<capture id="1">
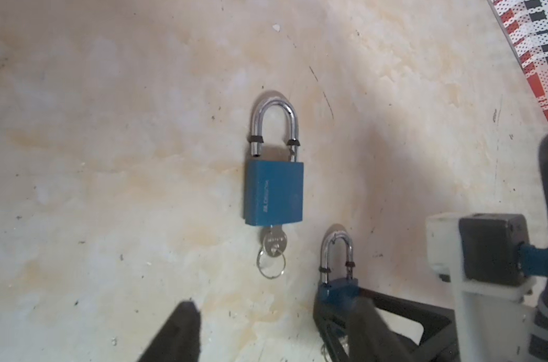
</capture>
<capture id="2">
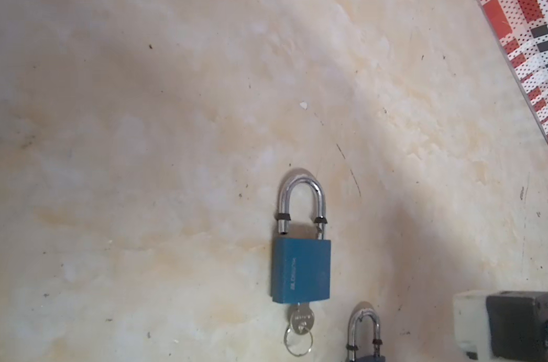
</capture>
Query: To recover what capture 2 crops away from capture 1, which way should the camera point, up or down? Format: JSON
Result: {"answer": "down"}
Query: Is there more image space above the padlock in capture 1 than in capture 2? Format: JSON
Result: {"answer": "no"}
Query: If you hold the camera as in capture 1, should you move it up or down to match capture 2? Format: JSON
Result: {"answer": "up"}
